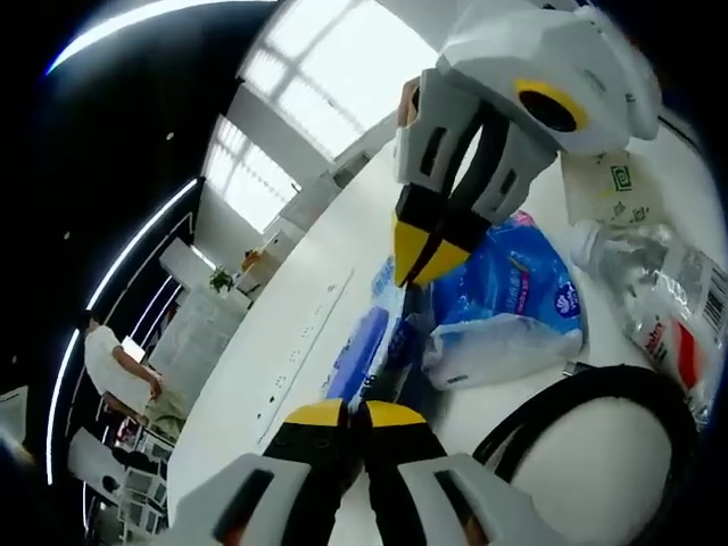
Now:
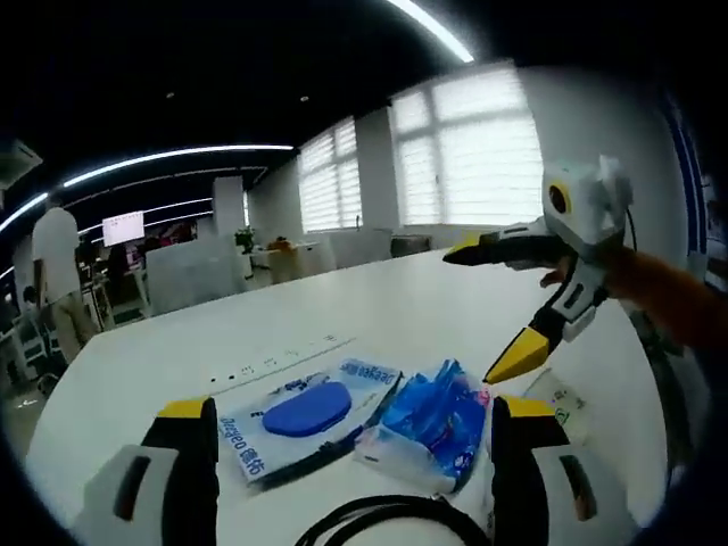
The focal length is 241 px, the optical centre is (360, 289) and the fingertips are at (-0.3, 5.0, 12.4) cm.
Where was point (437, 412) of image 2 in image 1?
[492, 264]
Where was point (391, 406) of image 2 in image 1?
[433, 299]
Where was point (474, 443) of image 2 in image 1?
[561, 269]
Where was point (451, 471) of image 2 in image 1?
[566, 323]
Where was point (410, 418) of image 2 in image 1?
[465, 292]
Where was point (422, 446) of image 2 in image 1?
[508, 315]
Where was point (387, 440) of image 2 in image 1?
[461, 342]
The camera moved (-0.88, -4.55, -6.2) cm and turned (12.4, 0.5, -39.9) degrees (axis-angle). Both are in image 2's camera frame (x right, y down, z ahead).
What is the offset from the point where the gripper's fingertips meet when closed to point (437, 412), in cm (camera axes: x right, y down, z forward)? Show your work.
Match in image 1: (492, 264)
Lens distortion: large, but it has little effect on this depth
Corrected for the turn = (492, 264) rotated by (-12.4, -0.5, 39.9) degrees = (462, 406)
Parallax in x = 462 − 437 = 25 px
Pixels from centre = 462 − 360 = 102 px
Depth = (focal length × move right − pixels from centre × move ahead) ÷ parallax = (241 × (-0.88) − 102 × (-6.2)) ÷ 25 = (-212.08 − (-632.4)) ÷ 25 = 420.32 ÷ 25 = 16.8 cm
Right of the camera ≈ 6.2 cm
Down from the camera ≈ 9.9 cm
From the fingertips = (right, down, depth) − fingertips = (6.2, 9.9, 16.8) − (-0.3, 5.0, 12.4) = (6.5, 4.9, 4.4) cm
If I closed now, would that point be between the fingertips? no
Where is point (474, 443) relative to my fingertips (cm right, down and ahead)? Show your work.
Match in image 1: (561, 269)
Lens distortion: too large to triangulate
Depth ≈ 16.0 cm
Right of the camera ≈ 10.0 cm
Down from the camera ≈ 13.3 cm
From the fingertips = (right, down, depth) − fingertips = (10.0, 13.3, 16.0) − (-0.3, 5.0, 12.4) = (10.3, 8.3, 3.6) cm
If I closed now, would that point be between the fingertips? no
